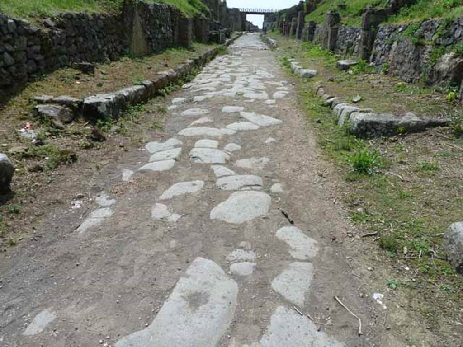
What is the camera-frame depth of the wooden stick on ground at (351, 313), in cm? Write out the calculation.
Opposite edges: (335, 295), (361, 334)
Actual size parallel to the image plane ≈ 25.9 cm
Size in pixels = √((361 − 335)² + (334 − 295)²) = 47 px
Focal length ≈ 360 px
Distance from the camera = focal length × actual size / size in pixels = 360 × 25.9 / 47 = 198.4 cm
